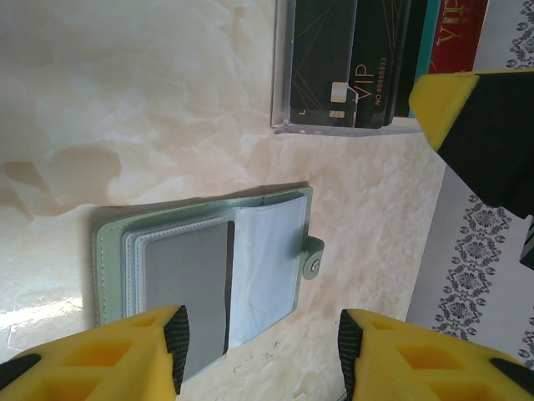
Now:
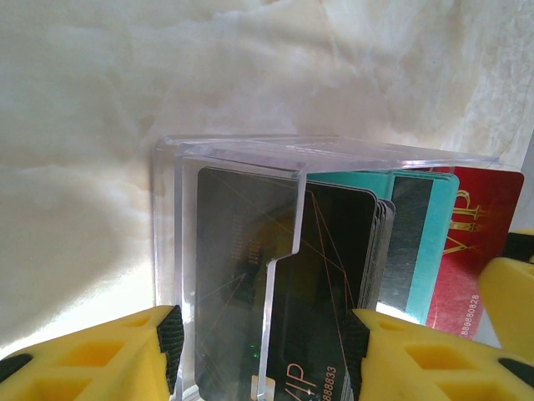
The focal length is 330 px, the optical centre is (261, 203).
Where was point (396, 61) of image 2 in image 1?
out of view
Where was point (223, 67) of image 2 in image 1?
out of view
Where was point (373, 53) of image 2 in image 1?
out of view
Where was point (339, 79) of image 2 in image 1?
out of view
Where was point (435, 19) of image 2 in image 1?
out of view
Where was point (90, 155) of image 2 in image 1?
out of view
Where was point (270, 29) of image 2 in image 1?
out of view
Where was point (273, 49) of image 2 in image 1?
out of view
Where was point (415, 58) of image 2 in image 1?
out of view
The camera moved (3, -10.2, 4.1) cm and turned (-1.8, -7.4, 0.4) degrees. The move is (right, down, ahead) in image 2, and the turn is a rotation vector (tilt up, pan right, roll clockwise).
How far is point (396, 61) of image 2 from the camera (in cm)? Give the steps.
Same point in image 1: out of view, so can't triangulate
Depth by eye ≈ 17.8 cm
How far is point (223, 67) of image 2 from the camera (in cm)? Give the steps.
Same point in image 1: out of view, so can't triangulate
Depth by eye ≈ 11.0 cm
